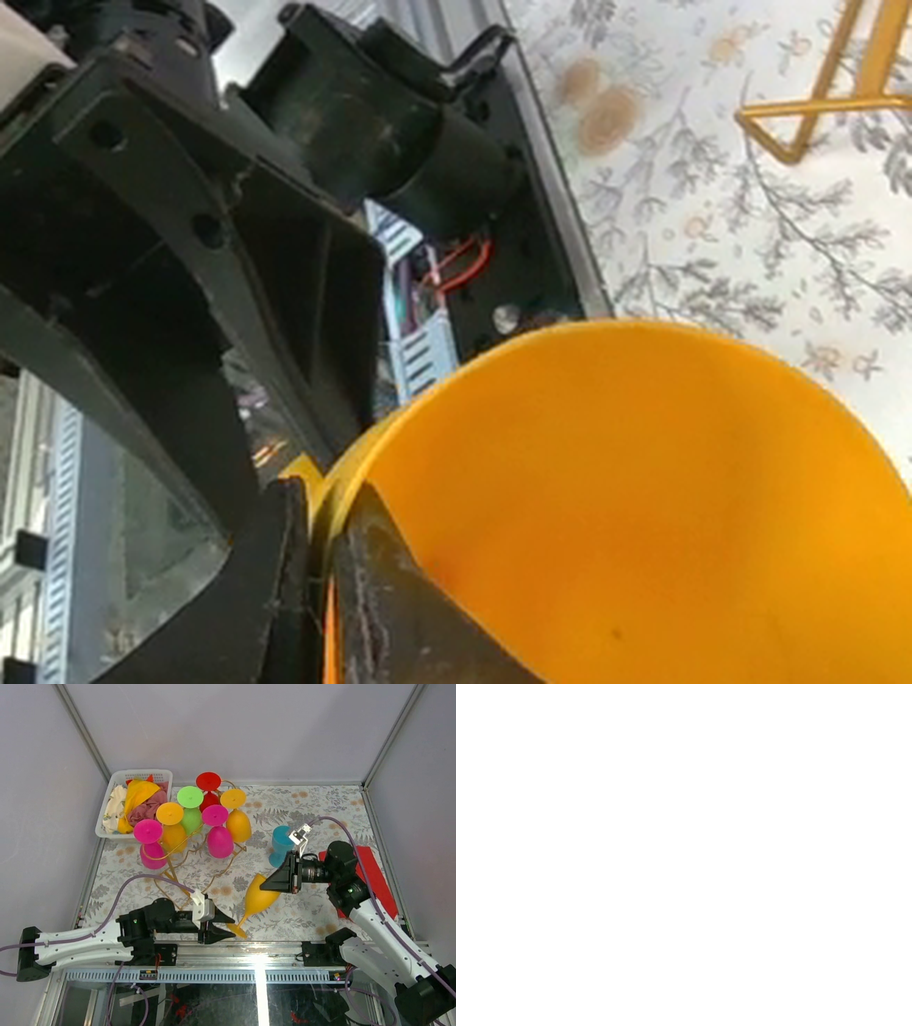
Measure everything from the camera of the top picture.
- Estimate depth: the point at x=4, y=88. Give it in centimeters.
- 24.7 centimetres
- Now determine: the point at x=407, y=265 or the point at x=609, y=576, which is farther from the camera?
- the point at x=407, y=265
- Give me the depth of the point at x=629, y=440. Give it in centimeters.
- 16.7 centimetres
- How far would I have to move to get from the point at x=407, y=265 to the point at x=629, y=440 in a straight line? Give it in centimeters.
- 46.8 centimetres
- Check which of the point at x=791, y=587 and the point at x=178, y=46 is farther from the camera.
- the point at x=178, y=46
